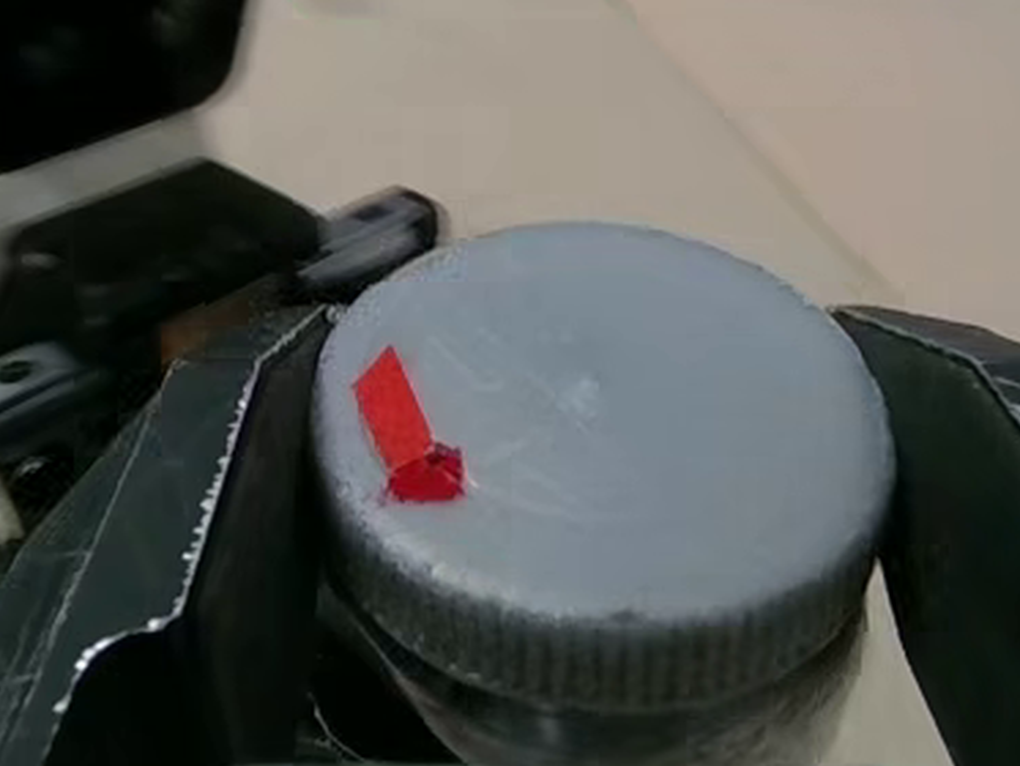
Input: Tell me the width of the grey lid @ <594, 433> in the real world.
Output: 4.3 cm
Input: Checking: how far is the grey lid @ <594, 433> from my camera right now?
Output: 8.3 cm
